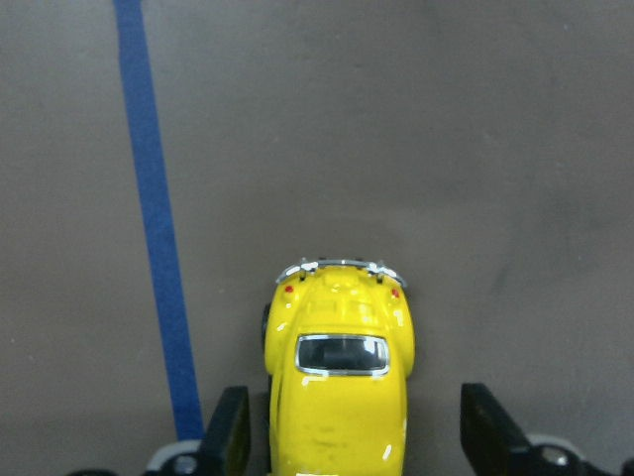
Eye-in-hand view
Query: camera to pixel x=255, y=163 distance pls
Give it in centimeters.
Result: Looks like 15.6 cm.
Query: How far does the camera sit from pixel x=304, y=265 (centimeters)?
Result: I'd estimate 14.6 cm.
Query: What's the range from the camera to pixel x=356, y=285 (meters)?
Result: I'd estimate 0.142 m.
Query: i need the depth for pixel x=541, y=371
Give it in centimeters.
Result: 16.3 cm.
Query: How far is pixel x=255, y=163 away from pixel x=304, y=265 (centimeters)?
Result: approx 3.9 cm
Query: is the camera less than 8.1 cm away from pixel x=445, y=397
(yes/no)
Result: no
